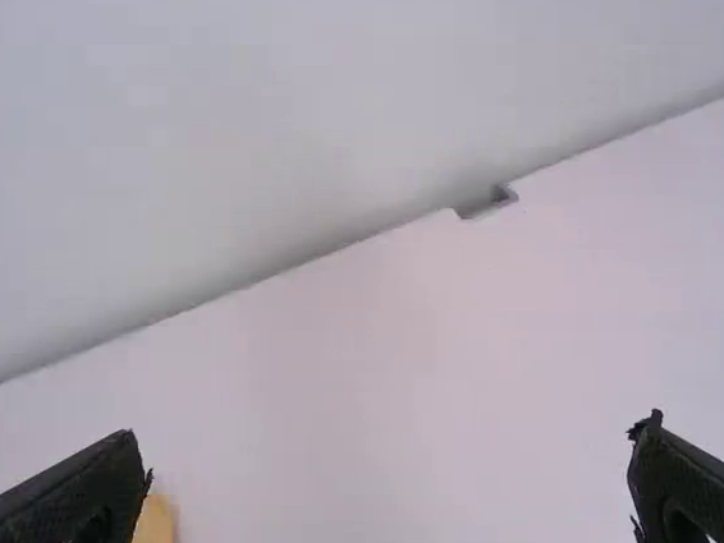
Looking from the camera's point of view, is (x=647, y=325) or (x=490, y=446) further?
(x=647, y=325)

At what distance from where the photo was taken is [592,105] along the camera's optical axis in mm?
536

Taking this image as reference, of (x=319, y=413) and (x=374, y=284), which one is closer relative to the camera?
(x=319, y=413)

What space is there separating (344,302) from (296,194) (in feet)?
0.387

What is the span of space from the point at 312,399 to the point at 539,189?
1.050 ft

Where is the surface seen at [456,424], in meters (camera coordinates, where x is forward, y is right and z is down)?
(0.366, 0.070, 0.114)

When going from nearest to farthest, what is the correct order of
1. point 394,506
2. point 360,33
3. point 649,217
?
point 394,506 < point 360,33 < point 649,217

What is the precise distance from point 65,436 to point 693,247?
0.574 meters

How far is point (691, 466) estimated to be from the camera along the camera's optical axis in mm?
74

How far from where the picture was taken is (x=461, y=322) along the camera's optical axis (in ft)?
1.405

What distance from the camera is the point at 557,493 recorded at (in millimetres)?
318

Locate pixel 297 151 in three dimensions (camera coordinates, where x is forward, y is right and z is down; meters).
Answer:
(0.469, -0.060, -0.112)

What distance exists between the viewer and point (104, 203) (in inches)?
17.54

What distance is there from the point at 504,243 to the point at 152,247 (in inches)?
13.36

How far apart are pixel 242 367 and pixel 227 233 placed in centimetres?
13.8

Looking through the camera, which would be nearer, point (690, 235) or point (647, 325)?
point (647, 325)

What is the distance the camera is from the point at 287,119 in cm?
44.6

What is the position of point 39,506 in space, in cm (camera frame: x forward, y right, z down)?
(6.9, -4.4, 3.2)

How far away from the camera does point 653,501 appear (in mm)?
85

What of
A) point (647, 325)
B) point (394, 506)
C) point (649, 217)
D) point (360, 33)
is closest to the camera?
point (394, 506)

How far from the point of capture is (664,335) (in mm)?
375

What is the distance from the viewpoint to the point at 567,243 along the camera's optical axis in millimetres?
463

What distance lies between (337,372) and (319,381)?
0.054ft
